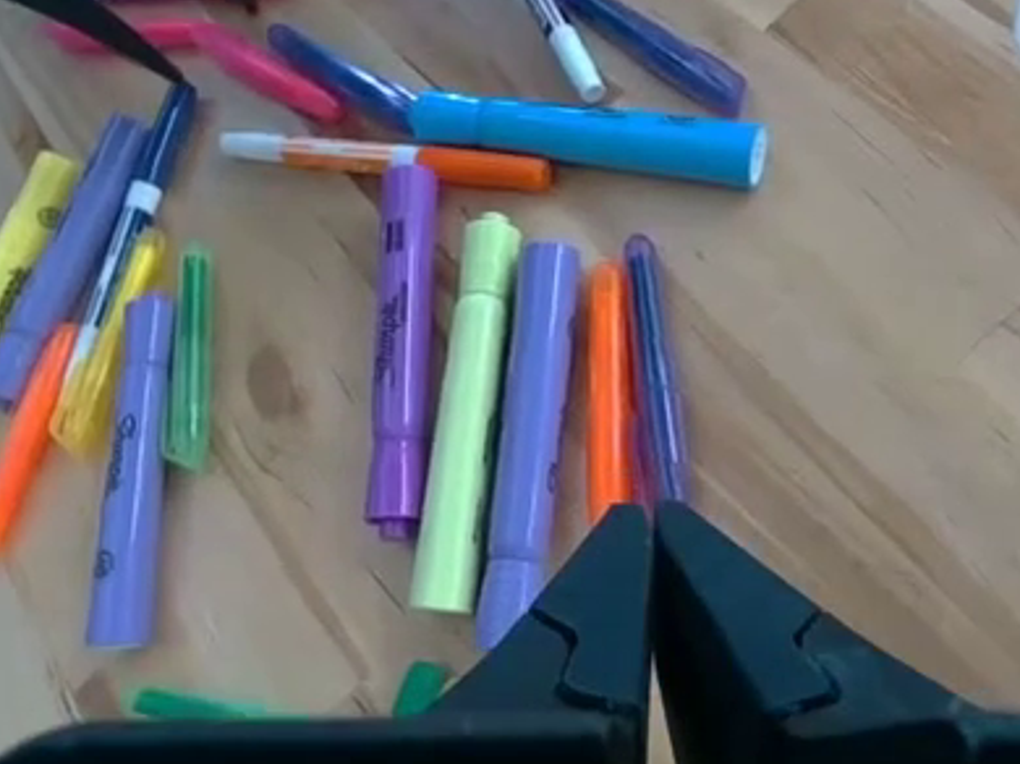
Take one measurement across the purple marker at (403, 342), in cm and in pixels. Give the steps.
Actual span ≈ 12.0 cm
Edge pixels: (392, 540), (413, 166)
Span in pixels = √((413 − 392)² + (540 − 166)²) = 375 px
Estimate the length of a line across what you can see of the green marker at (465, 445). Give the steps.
Actual span ≈ 11.9 cm
Edge pixels: (440, 612), (501, 216)
Span in pixels = √((501 − 440)² + (612 − 216)²) = 401 px
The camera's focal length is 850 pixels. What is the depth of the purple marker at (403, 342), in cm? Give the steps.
Distance from the camera = focal length × actual span / span in pixels = 850 × 12.0 / 375 = 27.2 cm
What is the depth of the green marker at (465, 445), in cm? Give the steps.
Distance from the camera = focal length × actual span / span in pixels = 850 × 11.9 / 401 = 25.2 cm
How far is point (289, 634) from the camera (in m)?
0.25
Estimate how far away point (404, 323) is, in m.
0.26
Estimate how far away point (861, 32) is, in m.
0.26
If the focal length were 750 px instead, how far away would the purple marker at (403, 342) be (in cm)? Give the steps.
Distance from the camera = focal length × actual span / span in pixels = 750 × 12.0 / 375 = 24.0 cm
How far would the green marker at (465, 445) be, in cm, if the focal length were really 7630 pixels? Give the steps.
Distance from the camera = focal length × actual span / span in pixels = 7630 × 11.9 / 401 = 226.4 cm
